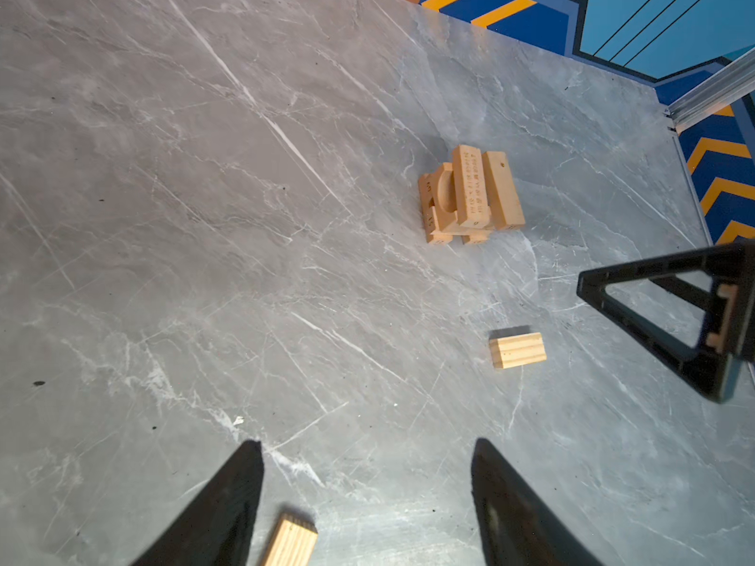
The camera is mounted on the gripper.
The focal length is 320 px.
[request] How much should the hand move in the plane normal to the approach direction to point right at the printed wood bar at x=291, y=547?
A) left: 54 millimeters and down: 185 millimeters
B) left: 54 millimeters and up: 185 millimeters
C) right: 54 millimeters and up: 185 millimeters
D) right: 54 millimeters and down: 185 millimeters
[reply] A
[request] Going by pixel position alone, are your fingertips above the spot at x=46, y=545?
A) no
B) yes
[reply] B
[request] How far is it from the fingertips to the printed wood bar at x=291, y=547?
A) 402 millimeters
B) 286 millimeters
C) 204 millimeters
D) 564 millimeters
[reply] C
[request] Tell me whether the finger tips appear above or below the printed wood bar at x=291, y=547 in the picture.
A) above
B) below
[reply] A
